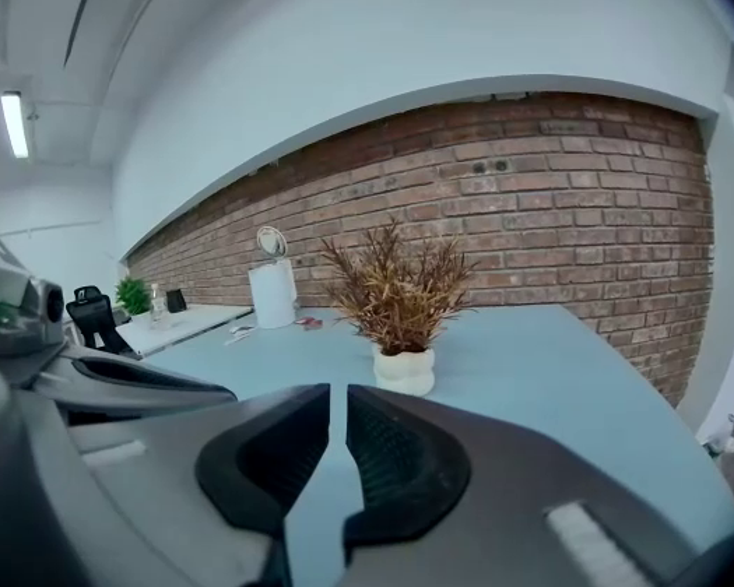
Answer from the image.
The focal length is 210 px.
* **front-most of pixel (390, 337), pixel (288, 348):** pixel (390, 337)
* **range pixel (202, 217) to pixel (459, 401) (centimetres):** 152.8
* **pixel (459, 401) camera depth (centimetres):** 28.9
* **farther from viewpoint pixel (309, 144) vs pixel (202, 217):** pixel (202, 217)
